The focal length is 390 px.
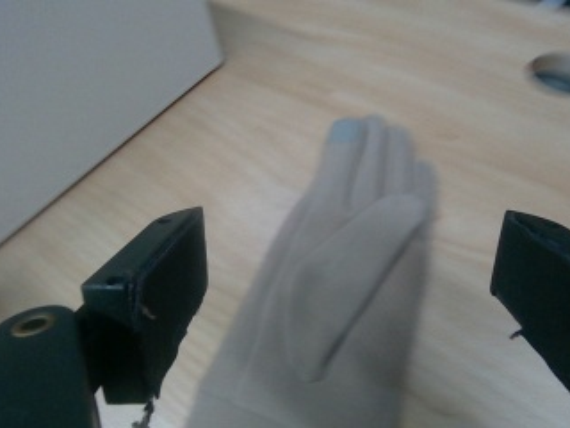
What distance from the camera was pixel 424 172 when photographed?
0.794 feet

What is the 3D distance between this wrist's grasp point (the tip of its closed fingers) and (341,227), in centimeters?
10.1

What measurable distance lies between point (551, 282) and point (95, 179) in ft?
0.895

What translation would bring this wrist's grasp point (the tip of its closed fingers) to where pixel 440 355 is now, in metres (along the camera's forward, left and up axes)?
(0.069, -0.059, -0.062)

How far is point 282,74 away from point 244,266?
0.170m

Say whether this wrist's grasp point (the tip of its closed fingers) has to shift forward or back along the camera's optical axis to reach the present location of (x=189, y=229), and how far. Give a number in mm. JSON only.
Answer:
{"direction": "back", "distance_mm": 24}

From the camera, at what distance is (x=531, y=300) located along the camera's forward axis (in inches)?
3.08

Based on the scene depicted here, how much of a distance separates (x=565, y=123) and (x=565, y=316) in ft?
0.795

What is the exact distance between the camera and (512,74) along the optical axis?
0.929ft

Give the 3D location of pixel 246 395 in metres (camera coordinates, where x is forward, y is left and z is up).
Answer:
(0.184, 0.018, -0.086)

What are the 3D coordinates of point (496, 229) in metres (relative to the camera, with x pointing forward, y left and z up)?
(0.214, -0.121, -0.009)

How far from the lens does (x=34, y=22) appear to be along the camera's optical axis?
208 mm

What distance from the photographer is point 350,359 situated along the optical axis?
18.0 centimetres

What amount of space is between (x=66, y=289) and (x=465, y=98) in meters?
0.290

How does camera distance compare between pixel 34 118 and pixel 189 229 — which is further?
pixel 34 118

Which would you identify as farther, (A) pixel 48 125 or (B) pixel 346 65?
(B) pixel 346 65

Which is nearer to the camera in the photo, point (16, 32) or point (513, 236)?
point (513, 236)

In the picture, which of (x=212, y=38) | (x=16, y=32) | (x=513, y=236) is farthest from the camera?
(x=212, y=38)

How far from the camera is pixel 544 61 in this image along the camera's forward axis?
28.7 centimetres

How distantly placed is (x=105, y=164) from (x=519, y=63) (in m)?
0.319

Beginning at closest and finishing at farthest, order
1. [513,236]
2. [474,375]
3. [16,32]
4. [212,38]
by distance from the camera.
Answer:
1. [513,236]
2. [474,375]
3. [16,32]
4. [212,38]

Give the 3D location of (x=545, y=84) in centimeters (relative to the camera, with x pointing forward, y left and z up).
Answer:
(27.3, -19.4, 9.6)

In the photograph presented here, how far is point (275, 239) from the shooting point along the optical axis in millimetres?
229

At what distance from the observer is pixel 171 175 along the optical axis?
26.6 centimetres

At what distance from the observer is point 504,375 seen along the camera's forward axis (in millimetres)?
172

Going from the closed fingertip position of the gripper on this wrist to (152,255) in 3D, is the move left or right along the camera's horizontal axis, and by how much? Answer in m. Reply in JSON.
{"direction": "left", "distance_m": 0.041}

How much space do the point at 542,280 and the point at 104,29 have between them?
260mm
